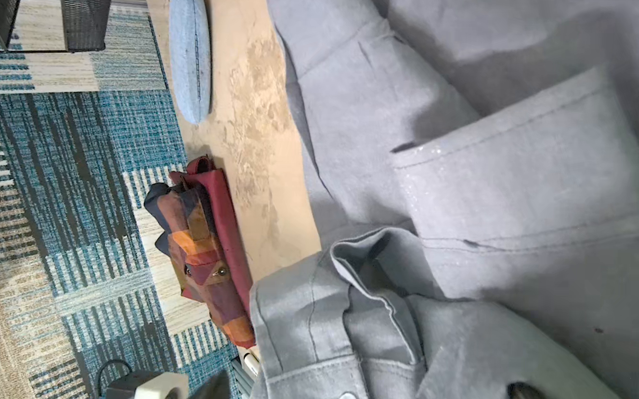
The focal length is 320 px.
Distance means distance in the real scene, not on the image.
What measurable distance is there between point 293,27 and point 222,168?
311mm

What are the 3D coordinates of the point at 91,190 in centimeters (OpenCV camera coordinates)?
(-40.9, -1.3, 65.7)

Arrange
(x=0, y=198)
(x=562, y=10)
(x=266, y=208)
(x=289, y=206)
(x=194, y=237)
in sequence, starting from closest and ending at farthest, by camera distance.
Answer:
(x=562, y=10)
(x=289, y=206)
(x=266, y=208)
(x=194, y=237)
(x=0, y=198)

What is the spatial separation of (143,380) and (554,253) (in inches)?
11.12

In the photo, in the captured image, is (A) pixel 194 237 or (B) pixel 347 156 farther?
(A) pixel 194 237

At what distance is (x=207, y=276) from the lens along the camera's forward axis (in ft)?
1.62

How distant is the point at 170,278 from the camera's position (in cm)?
72.1

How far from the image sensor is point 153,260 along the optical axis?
706mm

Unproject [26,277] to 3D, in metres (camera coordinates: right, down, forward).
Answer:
(-0.483, 0.124, 0.612)

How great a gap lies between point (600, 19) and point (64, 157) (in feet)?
2.50

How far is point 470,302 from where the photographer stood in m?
0.13

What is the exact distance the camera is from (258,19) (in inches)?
12.16

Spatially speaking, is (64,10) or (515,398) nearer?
(515,398)

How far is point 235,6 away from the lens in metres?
0.34

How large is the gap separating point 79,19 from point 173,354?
0.58 metres

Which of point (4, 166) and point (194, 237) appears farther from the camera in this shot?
point (4, 166)

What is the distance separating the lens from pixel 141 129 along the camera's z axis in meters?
0.70

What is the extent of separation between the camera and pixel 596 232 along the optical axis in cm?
9.8

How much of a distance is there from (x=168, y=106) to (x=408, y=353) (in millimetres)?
711

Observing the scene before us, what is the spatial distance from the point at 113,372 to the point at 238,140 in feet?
1.77

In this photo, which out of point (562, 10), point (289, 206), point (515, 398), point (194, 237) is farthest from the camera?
point (194, 237)

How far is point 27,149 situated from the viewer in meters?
0.62

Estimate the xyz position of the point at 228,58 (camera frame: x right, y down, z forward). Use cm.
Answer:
(-9.9, -14.7, 38.6)
